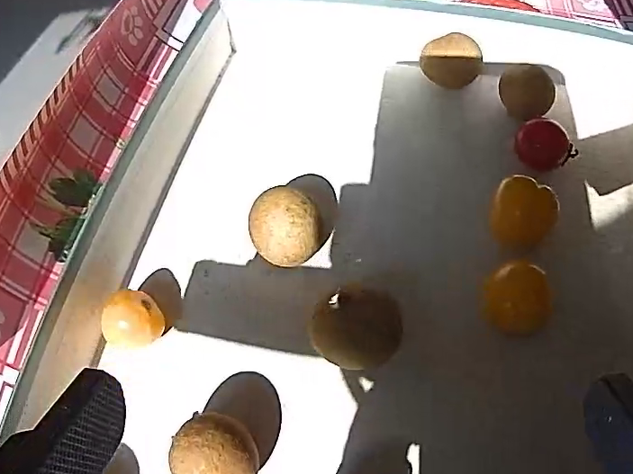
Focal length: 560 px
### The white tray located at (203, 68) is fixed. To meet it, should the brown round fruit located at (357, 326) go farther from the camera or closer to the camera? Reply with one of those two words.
farther

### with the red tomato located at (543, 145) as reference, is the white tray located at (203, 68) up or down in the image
up

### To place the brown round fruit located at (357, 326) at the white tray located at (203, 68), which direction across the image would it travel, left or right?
left

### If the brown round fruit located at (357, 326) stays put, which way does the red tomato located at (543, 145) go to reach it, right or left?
left

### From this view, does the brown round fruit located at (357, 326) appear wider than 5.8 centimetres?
no

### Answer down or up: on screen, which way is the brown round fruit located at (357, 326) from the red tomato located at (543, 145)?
down

